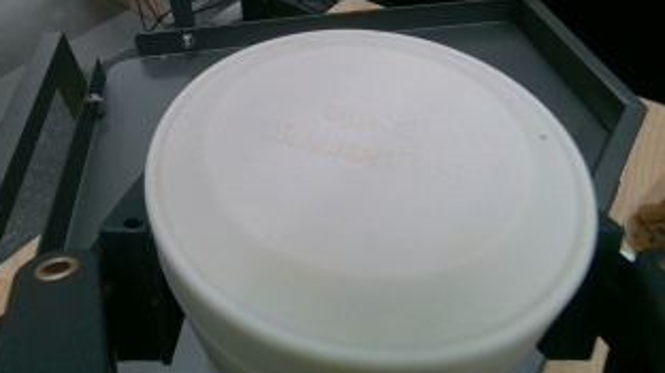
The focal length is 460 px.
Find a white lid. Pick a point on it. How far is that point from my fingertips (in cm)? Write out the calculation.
Where the fingertips would meet: pixel (325, 180), depth: about 11.4 cm
White lid: pixel (371, 207), depth: about 7.1 cm
Forward = object depth - fingertip depth = 7.1 - 11.4 = -4.3 cm
Right of the fingertips: about 0.4 cm
Down from the fingertips: about 0.1 cm
Straight-line distance = sqrt(forward^2 + right^2 + down^2) = sqrt((-4.3)^2 + 0.4^2 + 0.1^2) = 4.3 cm
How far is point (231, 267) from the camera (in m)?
0.065
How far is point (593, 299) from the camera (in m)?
0.080
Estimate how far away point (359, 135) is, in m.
0.080
